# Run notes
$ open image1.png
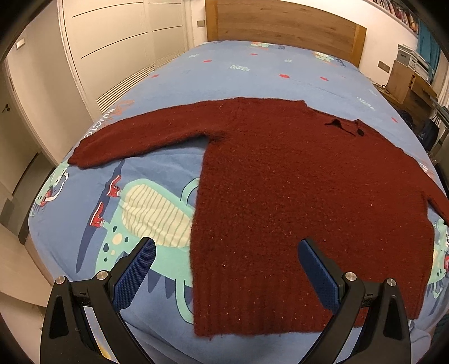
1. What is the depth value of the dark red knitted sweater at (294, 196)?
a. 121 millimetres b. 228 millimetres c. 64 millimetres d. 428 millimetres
b
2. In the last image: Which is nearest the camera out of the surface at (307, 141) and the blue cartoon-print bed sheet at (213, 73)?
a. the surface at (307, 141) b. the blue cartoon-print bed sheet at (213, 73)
a
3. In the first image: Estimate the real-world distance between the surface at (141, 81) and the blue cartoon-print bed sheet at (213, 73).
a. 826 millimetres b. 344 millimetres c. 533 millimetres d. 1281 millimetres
b
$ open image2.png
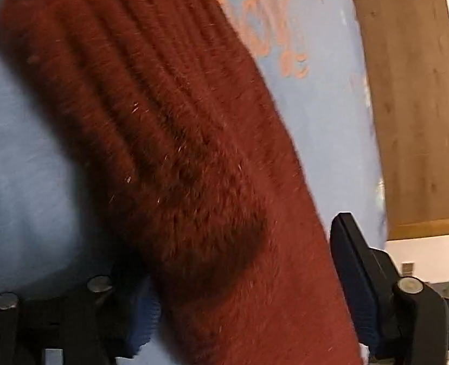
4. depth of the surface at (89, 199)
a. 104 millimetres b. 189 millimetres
a
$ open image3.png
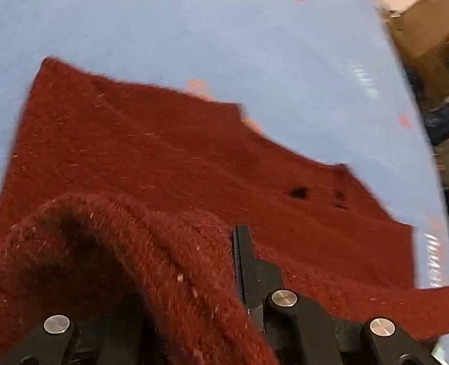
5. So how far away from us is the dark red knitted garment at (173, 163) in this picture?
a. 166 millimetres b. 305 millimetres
b
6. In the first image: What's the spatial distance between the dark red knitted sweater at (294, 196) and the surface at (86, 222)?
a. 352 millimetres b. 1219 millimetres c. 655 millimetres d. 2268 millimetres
a
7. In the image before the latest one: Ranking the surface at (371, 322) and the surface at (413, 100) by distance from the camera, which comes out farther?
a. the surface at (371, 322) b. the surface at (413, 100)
b
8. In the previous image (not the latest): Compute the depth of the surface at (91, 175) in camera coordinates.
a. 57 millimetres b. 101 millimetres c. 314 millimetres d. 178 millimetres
b
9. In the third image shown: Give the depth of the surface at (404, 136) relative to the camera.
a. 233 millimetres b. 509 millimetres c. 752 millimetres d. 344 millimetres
c
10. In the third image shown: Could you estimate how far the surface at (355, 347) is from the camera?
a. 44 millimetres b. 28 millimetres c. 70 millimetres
c
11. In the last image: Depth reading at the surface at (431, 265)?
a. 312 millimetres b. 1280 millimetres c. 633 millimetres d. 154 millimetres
c
